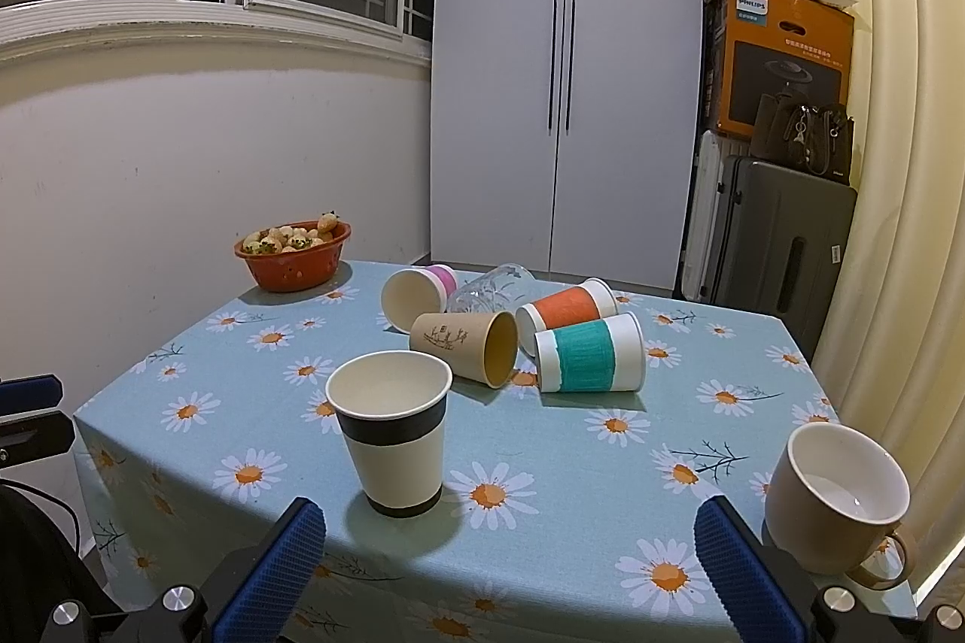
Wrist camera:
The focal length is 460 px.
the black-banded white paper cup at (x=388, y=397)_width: 60mm.
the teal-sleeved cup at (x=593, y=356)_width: 63mm.
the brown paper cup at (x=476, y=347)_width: 56mm.
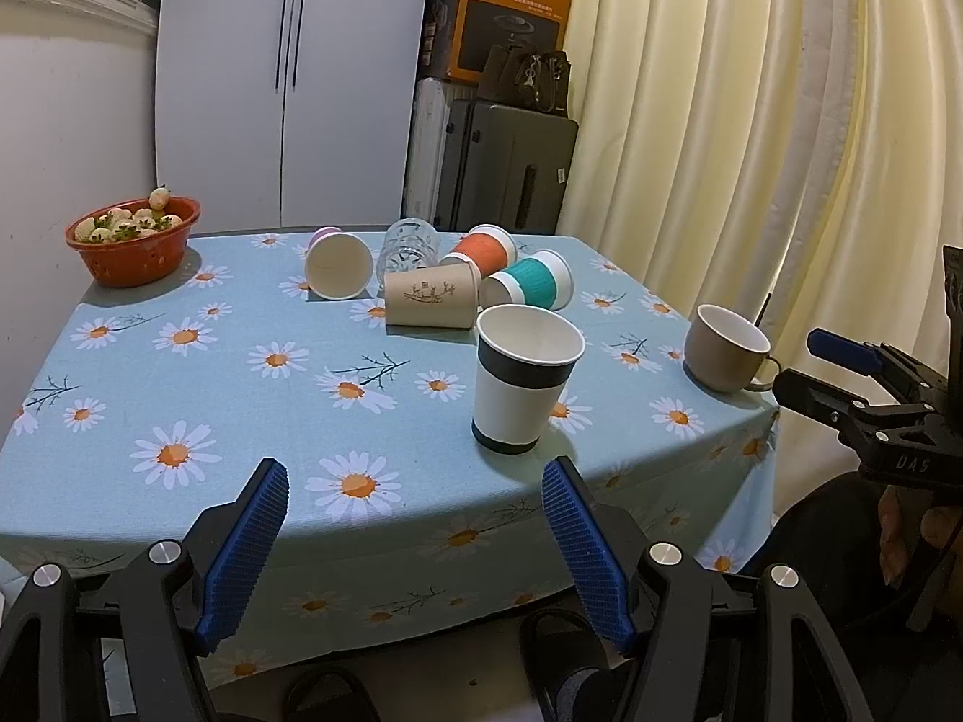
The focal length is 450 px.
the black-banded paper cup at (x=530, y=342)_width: 60mm.
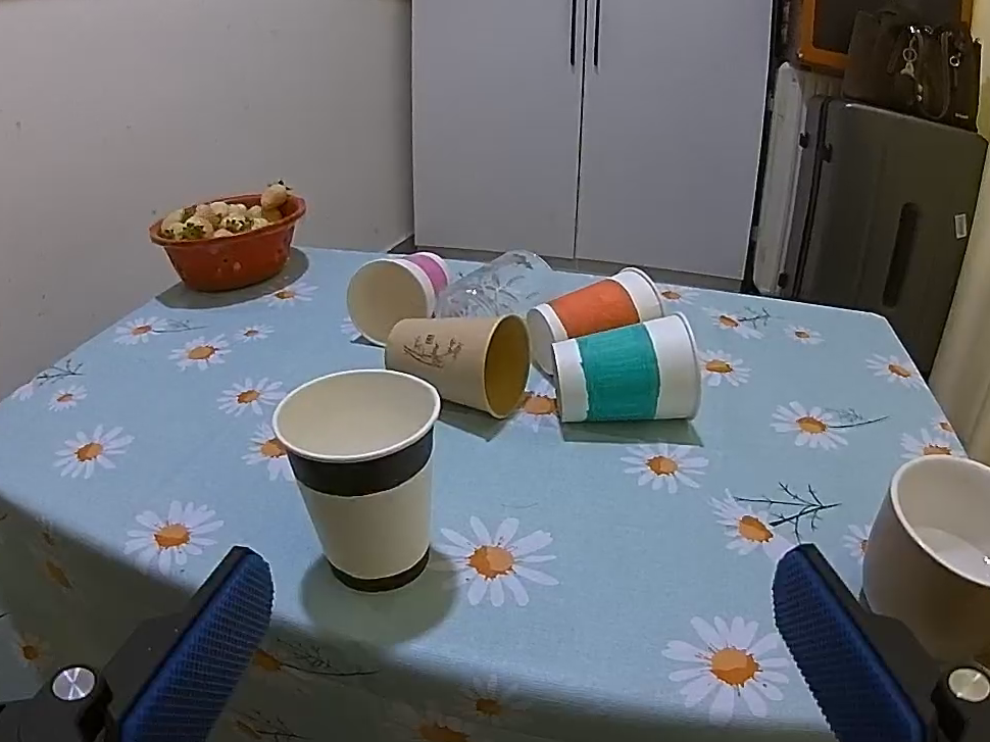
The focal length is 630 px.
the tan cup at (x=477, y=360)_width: 57mm.
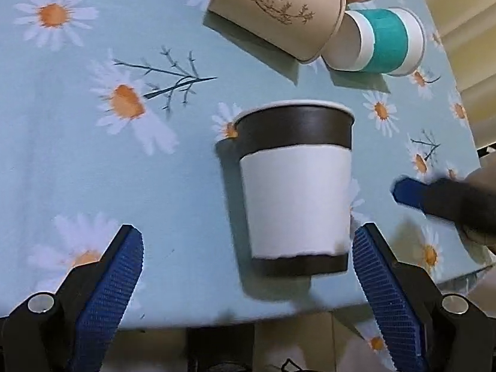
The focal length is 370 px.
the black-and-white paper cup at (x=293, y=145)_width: 58mm.
